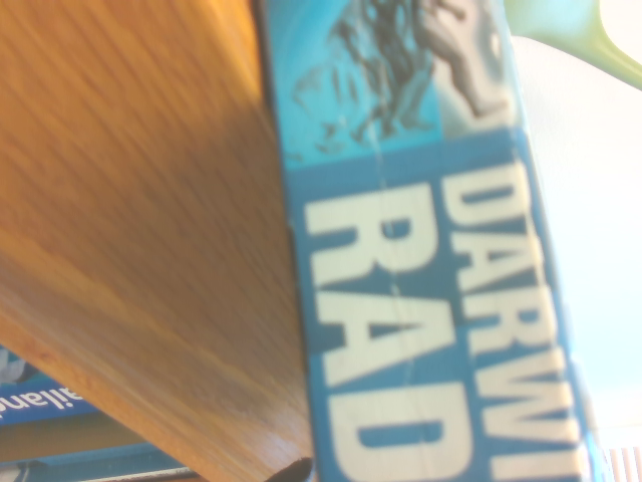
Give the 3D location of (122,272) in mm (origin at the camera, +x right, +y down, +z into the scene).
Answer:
(-34, 5, 104)

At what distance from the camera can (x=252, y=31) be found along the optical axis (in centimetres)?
7.2

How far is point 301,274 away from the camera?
6.7 centimetres

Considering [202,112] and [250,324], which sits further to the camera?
[250,324]

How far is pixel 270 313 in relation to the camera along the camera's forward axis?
11.3 cm

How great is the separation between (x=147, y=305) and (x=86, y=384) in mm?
77

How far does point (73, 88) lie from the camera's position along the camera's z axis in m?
0.074

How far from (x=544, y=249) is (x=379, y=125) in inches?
0.86

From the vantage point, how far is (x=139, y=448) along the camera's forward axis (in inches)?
12.34

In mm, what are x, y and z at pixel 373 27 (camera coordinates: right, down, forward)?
(6, -24, 70)

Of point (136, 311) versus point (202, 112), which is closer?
point (202, 112)

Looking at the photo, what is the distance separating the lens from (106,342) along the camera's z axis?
0.126m

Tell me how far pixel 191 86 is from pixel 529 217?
0.135 ft

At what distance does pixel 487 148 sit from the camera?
0.064 metres

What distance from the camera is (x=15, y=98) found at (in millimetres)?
75

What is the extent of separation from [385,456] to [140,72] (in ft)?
0.166

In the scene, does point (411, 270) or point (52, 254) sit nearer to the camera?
point (411, 270)

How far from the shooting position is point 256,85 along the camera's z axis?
7.3cm

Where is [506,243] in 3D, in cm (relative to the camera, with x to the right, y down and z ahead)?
(1.9, 0.0, 6.2)
